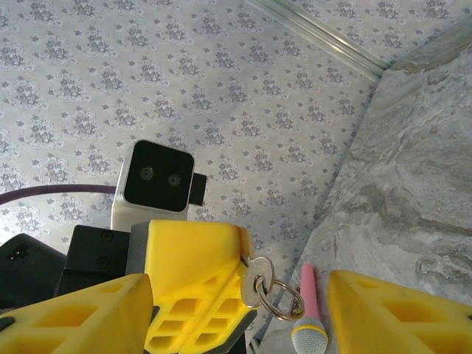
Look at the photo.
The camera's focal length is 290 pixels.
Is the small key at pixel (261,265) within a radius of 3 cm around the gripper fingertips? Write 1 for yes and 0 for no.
1
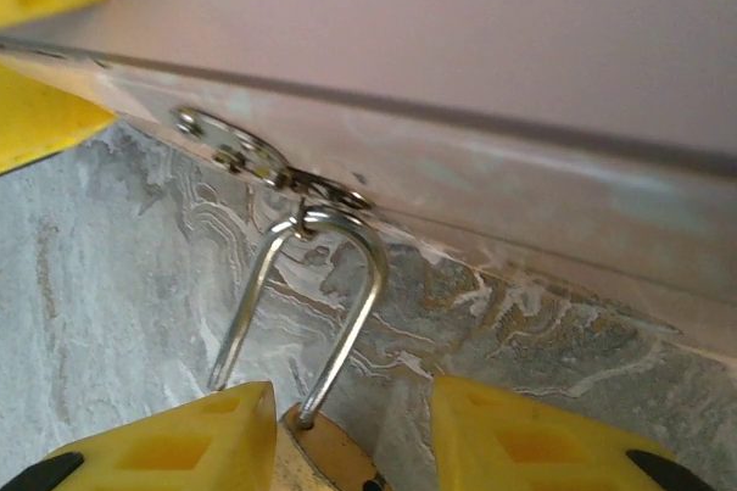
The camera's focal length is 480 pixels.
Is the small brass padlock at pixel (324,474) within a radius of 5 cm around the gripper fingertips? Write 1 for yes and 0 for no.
1
